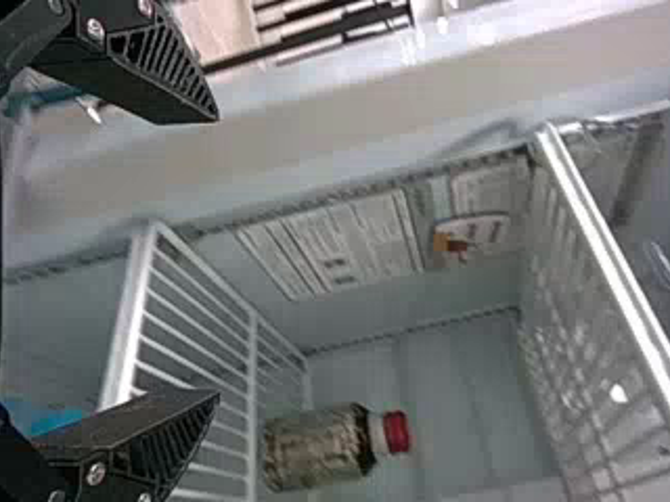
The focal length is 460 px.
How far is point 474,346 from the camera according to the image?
561mm

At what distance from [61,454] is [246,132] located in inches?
8.93

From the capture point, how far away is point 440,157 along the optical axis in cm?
32.4

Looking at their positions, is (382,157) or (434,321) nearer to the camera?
(382,157)

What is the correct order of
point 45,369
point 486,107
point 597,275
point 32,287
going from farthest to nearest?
point 45,369 > point 32,287 > point 486,107 > point 597,275

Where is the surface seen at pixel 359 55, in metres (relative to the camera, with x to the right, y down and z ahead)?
(0.016, -0.124, 0.286)

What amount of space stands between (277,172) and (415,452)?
37.6 cm

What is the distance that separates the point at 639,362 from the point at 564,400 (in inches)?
9.93

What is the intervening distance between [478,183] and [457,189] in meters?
0.017

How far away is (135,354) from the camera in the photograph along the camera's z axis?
285 mm

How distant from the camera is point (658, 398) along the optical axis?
0.185 meters

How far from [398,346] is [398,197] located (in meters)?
0.287

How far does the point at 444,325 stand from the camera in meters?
0.565

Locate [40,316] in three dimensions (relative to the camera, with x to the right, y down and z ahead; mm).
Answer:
(-276, 62, 457)

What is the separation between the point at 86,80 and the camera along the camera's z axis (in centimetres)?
13.5

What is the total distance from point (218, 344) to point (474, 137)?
0.275 metres

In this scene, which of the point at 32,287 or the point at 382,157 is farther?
the point at 32,287

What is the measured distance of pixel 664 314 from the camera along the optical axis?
0.493 metres

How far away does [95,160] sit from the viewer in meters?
0.311

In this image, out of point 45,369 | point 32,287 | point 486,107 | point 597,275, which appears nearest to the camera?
point 597,275

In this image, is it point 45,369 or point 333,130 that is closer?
point 333,130

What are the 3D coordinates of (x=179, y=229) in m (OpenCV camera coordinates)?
(-0.120, -0.017, 0.366)

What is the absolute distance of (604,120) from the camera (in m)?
0.299
